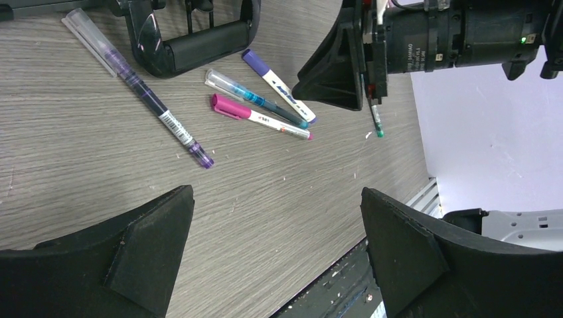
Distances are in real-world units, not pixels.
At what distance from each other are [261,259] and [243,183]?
78mm

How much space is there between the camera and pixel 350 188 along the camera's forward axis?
0.426 m

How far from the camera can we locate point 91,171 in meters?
0.187

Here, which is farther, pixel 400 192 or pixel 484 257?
pixel 400 192

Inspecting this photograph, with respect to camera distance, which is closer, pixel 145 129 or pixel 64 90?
pixel 64 90

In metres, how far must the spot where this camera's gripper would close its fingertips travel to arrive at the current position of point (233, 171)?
0.130

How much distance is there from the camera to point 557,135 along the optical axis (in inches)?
22.28

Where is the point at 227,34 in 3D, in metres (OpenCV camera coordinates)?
(-0.048, -0.112, 0.254)

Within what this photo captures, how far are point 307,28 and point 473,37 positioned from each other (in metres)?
0.223

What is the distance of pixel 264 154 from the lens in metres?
0.304

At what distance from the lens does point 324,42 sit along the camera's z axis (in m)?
0.290

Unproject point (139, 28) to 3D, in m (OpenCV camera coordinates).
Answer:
(-0.092, -0.086, 0.186)

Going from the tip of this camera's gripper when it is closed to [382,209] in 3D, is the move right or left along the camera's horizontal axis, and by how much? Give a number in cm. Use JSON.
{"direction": "right", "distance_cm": 4.5}

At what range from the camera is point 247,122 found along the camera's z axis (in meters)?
0.291

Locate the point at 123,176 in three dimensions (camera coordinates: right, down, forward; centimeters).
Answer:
(-11.1, 1.1, 20.1)

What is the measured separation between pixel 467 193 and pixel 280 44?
2.022 feet

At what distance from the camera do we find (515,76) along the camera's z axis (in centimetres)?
24.4

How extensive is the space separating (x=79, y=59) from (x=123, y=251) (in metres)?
0.166

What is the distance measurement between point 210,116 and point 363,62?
0.142 metres

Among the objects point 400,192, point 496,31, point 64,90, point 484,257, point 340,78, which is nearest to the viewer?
point 484,257

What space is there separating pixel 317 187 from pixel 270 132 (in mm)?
101

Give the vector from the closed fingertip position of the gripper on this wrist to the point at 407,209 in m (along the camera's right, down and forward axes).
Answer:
(0.051, 0.001, -0.041)

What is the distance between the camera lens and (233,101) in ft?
0.916

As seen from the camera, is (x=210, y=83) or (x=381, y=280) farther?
(x=210, y=83)

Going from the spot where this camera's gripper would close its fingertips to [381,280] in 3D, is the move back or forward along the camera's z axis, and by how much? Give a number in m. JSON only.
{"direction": "back", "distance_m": 0.029}

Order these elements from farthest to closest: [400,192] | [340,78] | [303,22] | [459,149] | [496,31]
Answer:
[459,149]
[400,192]
[303,22]
[340,78]
[496,31]

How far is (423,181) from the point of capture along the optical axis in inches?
26.37
